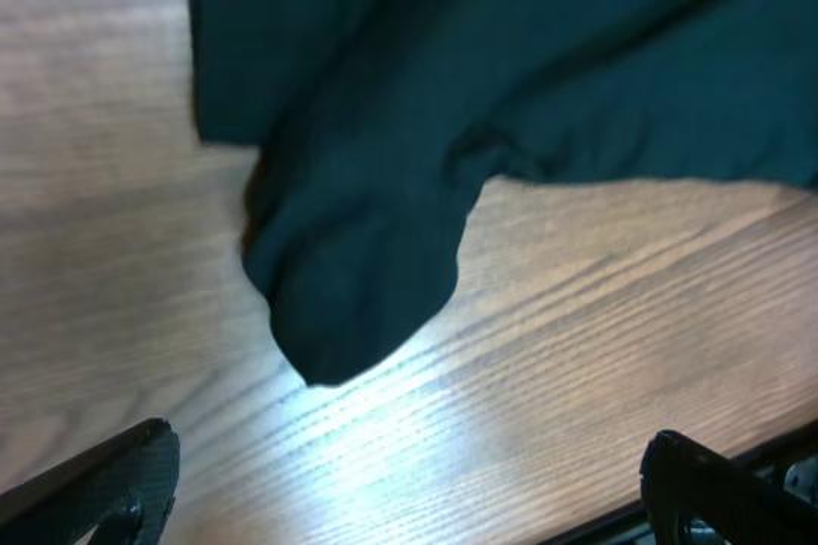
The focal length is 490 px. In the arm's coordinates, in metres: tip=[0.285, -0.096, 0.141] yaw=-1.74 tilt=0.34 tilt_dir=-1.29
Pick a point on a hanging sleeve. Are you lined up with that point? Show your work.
Hanging sleeve: pixel (359, 273)
Where the gripper would land: (315, 253)
Error right in the image ≈ 0.021 m
Error up in the image ≈ -0.013 m
Image right, in the arm's axes = (cos(yaw), sin(yaw)) = (cos(-1.74), sin(-1.74)) = (-0.168, -0.986)
Image up, in the arm's axes = (-sin(yaw), cos(yaw)) = (0.986, -0.168)
Move = error right × image right + error up × image up = 0.021 × (-0.168, -0.986) + (-0.013) × (0.986, -0.168) = (-0.016, -0.019) m
Goal = tip + move = (0.285, -0.096) + (-0.016, -0.019) = (0.269, -0.115) m
Length of the move = √((-0.016)² + (-0.019)²) = 0.025 m
Lined up (within 0.02 m)? 0.025 ≥ 0.02, so no
